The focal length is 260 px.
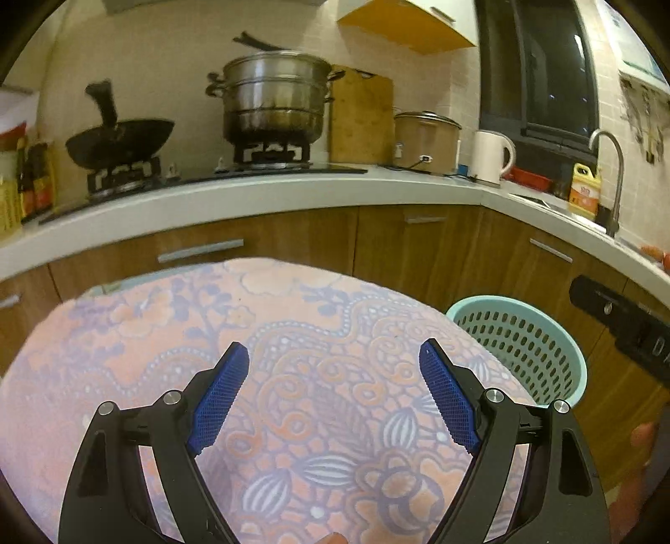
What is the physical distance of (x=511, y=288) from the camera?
2.113 feet

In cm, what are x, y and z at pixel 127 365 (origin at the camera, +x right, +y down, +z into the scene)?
(-18.6, 7.9, 16.6)

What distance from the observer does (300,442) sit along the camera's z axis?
14.3 centimetres

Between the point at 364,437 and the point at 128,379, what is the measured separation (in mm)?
197

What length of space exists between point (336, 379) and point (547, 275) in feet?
2.22

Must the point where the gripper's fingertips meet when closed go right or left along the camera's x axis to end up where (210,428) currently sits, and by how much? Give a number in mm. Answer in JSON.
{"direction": "left", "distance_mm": 42}

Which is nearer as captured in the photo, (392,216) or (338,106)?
(392,216)

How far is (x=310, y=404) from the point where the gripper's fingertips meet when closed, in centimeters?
7.2

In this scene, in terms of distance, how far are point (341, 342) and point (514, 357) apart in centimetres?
42.1

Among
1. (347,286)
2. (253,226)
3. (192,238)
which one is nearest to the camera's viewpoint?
(347,286)

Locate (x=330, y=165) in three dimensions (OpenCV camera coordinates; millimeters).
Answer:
(-11, -286, 618)

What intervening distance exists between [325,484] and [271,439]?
47 mm

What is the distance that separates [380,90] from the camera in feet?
3.03

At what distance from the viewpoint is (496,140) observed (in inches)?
31.26

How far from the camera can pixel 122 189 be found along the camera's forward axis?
398 millimetres

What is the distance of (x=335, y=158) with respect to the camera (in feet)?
3.17

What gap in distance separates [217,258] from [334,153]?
29.96 inches

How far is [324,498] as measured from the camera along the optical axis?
0.359 ft

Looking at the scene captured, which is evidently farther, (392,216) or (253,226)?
(392,216)

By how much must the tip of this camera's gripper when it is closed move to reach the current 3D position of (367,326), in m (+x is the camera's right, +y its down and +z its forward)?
(0.032, 0.014, 0.121)

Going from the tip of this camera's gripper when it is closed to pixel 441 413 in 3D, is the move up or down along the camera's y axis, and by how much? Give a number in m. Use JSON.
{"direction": "down", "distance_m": 0.019}

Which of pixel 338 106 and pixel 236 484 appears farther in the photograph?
pixel 338 106

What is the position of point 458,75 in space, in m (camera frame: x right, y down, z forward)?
(0.618, -1.006, 0.874)

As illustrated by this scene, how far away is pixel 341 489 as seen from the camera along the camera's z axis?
0.379 feet

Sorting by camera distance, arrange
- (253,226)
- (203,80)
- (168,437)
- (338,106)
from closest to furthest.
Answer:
1. (168,437)
2. (253,226)
3. (203,80)
4. (338,106)

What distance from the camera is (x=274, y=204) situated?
0.39m

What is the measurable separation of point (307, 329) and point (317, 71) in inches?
24.57
